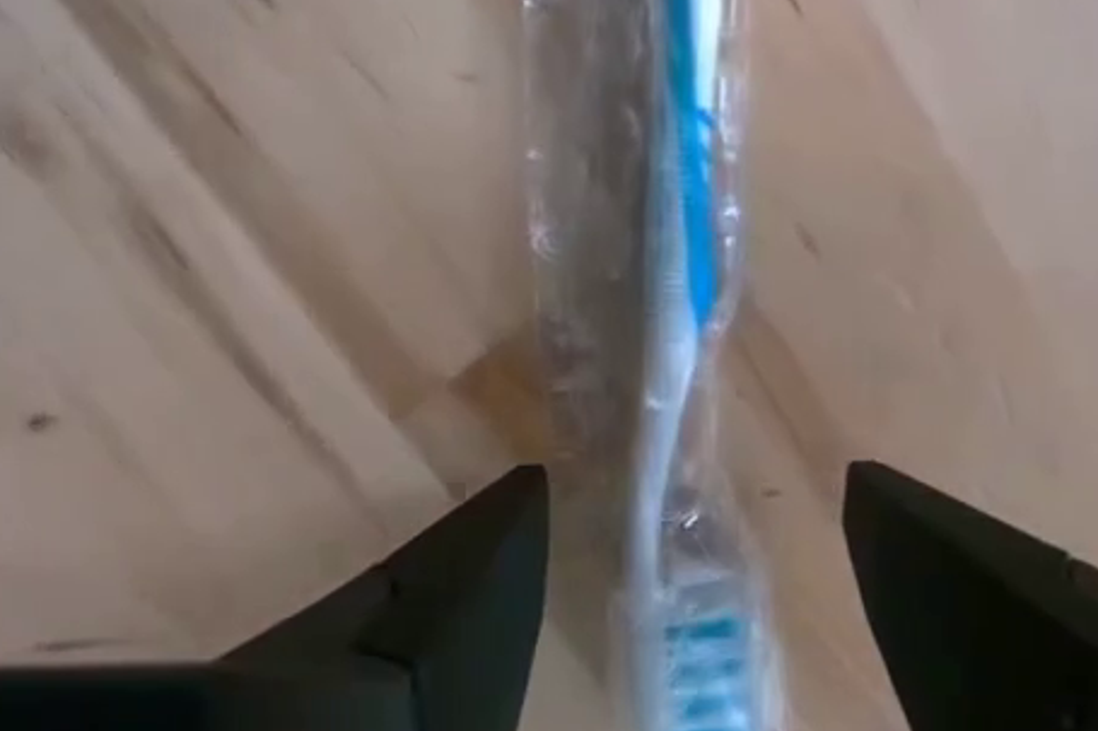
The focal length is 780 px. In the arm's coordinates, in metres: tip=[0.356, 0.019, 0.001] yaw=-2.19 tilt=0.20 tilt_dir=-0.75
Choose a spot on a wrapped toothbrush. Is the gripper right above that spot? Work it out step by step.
Wrapped toothbrush: at (669, 285)
Going straight down, the gripper lands at: (705, 471)
Offset right in the picture ~ -0.005 m
Offset up in the picture ~ 0.028 m
Picture right, in the arm's axes = (cos(yaw), sin(yaw)) = (cos(-2.19), sin(-2.19)) = (-0.580, -0.814)
Picture up, in the arm's axes = (-sin(yaw), cos(yaw)) = (0.814, -0.580)
Move = offset right * picture right + offset up * picture up = -0.005 * (-0.580, -0.814) + 0.028 * (0.814, -0.580) = (0.026, -0.012) m
Target = tip + move = (0.356, 0.019) + (0.026, -0.012) = (0.382, 0.007) m
Distance to move = sqrt(0.026**2 + (-0.012)**2) = 0.029 m
Lined up (within 0.02 m)? 0.029 >= 0.02, so no
